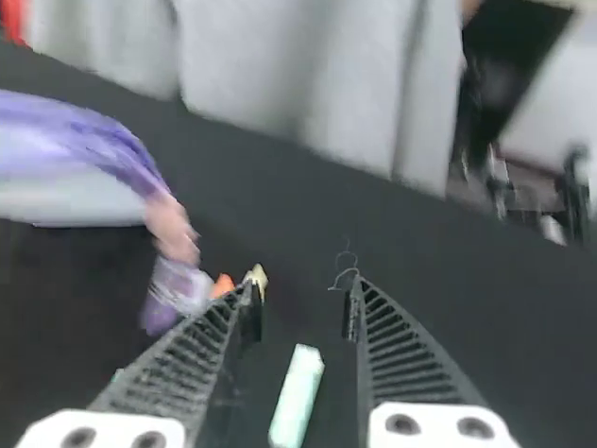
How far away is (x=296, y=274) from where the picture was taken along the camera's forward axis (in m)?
0.33

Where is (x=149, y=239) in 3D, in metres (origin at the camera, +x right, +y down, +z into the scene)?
(-0.119, 0.012, 0.341)

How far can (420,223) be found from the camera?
1.226 ft

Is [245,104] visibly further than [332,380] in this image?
Yes

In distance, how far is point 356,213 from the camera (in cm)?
37.6

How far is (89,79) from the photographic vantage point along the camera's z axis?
46.6 centimetres

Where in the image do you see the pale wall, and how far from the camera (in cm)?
(307,82), 53.0 cm

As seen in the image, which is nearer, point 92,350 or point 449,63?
point 92,350

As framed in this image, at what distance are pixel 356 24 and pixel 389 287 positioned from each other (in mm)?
312

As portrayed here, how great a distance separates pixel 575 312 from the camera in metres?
0.33

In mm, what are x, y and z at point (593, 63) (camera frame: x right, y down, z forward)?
(918, -499, 1338)

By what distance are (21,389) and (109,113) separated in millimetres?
275

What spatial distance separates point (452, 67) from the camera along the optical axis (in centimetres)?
54.6

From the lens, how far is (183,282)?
0.24 m

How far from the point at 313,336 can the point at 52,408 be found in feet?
0.55

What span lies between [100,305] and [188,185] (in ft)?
0.42

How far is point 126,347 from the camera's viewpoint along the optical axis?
0.930 ft

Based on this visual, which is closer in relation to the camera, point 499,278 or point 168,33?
point 499,278
